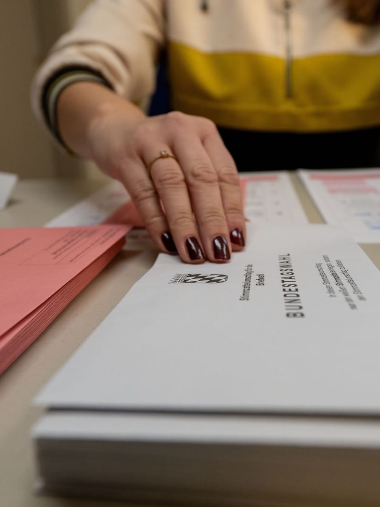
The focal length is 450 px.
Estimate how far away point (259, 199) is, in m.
0.60
